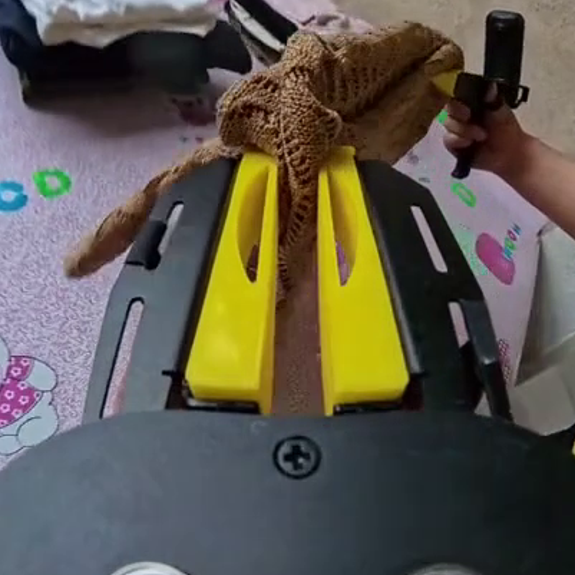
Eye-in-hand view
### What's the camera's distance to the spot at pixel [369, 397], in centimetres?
About 7.2 centimetres.

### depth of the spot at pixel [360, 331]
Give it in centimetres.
About 7.9 centimetres.

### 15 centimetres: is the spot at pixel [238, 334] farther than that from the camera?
No.

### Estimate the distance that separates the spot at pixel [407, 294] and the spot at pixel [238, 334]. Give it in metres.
About 0.035 metres.

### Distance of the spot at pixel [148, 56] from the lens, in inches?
About 22.1 inches.

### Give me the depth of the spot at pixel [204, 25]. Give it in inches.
About 23.8 inches.

